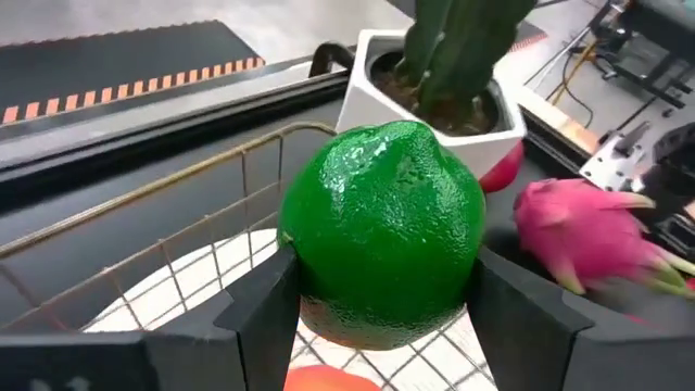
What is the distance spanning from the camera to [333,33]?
2344 millimetres

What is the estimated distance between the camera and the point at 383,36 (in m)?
0.267

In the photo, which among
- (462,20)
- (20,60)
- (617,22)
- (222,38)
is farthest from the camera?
(222,38)

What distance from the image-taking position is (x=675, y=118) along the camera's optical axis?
2.839 m

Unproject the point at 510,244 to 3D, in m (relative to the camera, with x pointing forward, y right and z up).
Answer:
(0.356, 0.163, -0.047)

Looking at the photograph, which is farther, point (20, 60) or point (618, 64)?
point (618, 64)

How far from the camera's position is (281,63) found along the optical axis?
6.387 ft

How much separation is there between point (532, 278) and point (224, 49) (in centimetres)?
210.3

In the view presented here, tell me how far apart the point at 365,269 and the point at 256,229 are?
8.46 inches

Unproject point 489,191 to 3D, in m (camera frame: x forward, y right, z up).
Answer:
(0.366, 0.144, 0.007)

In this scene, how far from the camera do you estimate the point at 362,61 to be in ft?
0.796

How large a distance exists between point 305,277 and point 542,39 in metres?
3.785

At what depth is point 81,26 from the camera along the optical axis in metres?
1.713

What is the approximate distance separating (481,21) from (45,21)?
225.6 centimetres

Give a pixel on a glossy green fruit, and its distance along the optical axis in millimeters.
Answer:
[382, 234], 84 millimeters

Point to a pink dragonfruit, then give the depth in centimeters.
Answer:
(586, 234), 29.8 centimeters

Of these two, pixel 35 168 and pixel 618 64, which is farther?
pixel 618 64

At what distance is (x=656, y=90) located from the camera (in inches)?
116.90

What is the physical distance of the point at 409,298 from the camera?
0.287ft
